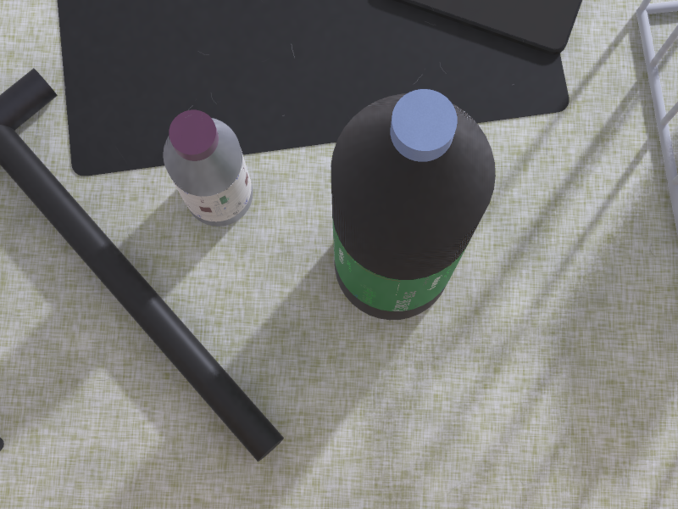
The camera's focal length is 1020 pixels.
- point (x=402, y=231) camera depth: 521 mm
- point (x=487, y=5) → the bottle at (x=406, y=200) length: 355 mm
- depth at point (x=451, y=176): 498 mm
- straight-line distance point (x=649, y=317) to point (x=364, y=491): 248 mm
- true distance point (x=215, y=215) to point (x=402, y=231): 254 mm
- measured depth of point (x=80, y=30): 810 mm
